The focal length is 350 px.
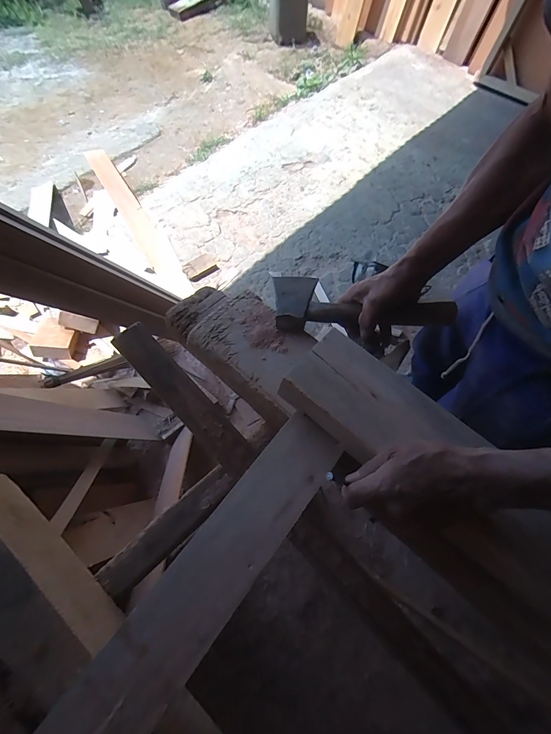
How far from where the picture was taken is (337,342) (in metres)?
0.457

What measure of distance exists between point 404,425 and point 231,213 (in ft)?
5.141

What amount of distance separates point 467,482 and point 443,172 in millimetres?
2126

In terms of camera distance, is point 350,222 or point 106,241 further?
point 350,222

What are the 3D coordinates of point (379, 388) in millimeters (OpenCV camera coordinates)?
(131, 27, 438)

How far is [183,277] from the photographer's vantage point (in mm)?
1504

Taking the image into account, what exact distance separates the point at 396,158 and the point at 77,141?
1879mm

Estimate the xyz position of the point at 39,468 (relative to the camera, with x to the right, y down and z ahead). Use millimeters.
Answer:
(-518, 223, 763)

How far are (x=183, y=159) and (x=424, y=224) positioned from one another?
55.45 inches

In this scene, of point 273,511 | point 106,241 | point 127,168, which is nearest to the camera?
point 273,511

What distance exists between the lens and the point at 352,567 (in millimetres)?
562

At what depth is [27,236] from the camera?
51.8cm

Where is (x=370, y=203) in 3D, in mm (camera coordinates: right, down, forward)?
(480, -824, 1758)

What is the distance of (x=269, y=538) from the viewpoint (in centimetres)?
38.9

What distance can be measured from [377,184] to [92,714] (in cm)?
213.4

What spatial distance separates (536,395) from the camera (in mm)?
447

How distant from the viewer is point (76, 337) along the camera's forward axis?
1.233 m

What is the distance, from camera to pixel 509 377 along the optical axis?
47.5cm

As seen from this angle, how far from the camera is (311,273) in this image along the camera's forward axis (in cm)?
157.0

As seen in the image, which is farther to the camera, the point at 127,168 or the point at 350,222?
the point at 127,168

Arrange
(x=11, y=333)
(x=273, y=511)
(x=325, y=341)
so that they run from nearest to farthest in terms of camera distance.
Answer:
(x=273, y=511), (x=325, y=341), (x=11, y=333)

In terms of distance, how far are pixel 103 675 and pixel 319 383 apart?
1.159 feet

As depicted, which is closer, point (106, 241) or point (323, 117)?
point (106, 241)
